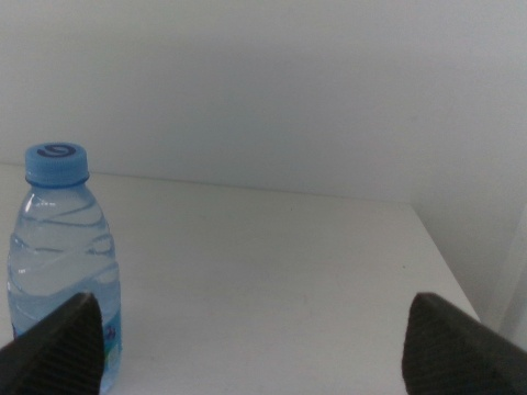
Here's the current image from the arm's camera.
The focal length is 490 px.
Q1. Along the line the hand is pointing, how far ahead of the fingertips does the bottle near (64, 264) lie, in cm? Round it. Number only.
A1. 14

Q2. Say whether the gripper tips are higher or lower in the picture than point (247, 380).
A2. higher

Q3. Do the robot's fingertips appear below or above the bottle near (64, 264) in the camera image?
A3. below

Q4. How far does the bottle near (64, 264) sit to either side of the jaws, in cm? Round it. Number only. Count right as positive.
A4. -10

